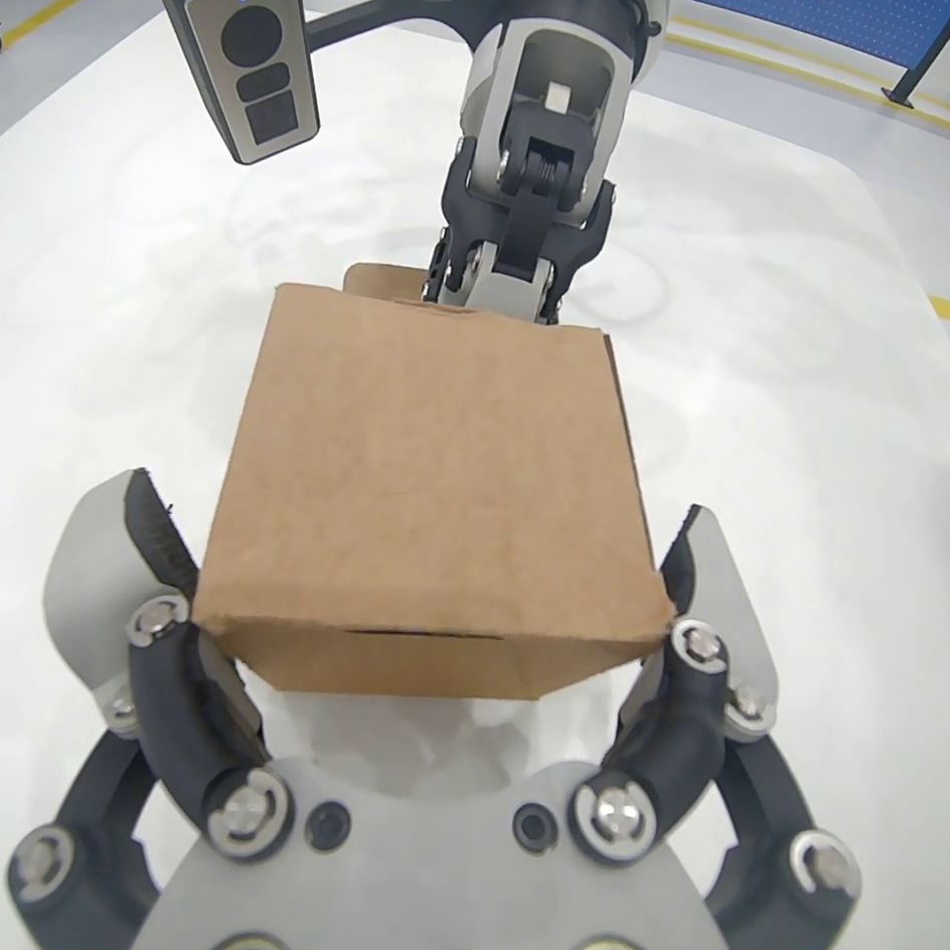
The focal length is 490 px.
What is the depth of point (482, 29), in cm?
16.7
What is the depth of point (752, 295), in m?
0.276
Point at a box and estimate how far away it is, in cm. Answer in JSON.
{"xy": [436, 481], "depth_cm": 9.3}
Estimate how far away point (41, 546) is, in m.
0.152
